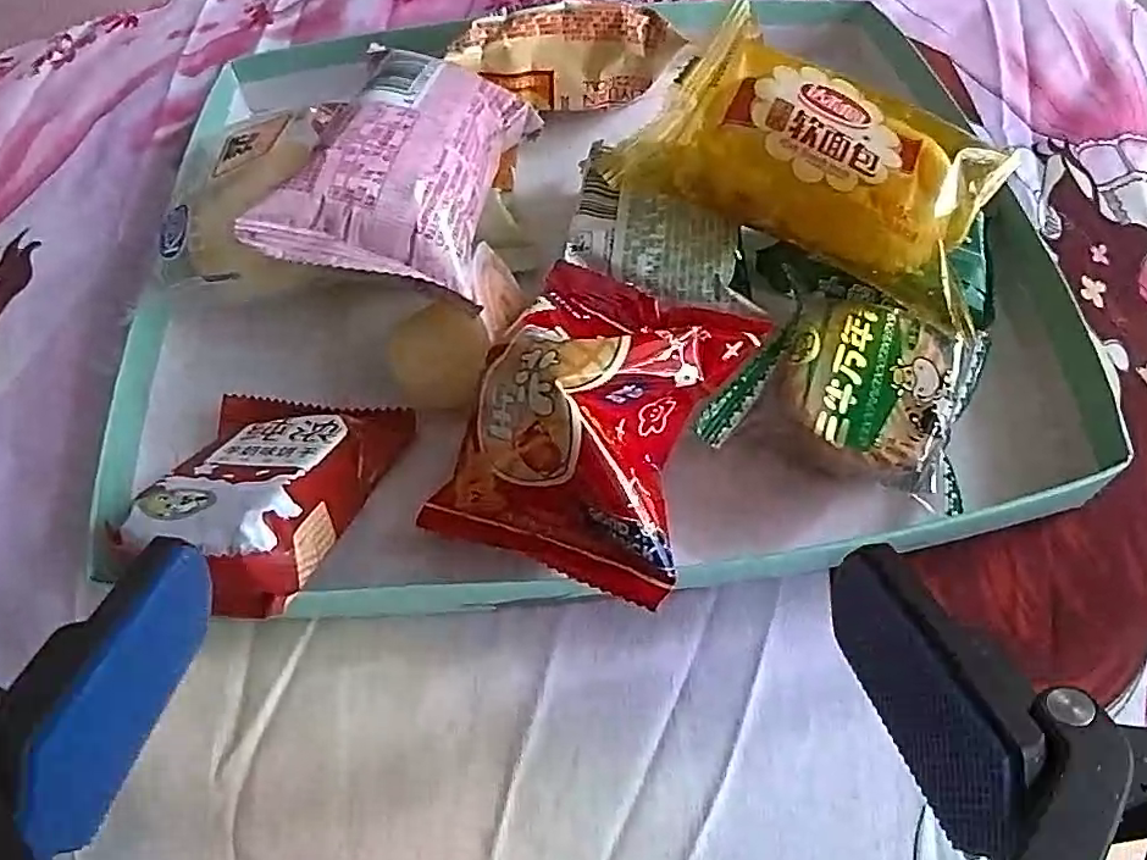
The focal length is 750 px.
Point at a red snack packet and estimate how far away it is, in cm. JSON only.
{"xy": [607, 370], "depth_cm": 16.3}
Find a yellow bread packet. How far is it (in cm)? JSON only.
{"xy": [762, 138], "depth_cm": 18.0}
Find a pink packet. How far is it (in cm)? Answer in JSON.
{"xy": [395, 183], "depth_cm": 18.5}
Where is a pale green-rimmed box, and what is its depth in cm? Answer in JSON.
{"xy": [1047, 403], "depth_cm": 19.4}
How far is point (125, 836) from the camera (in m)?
0.15
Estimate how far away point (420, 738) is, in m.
0.17
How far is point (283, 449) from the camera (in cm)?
18.6
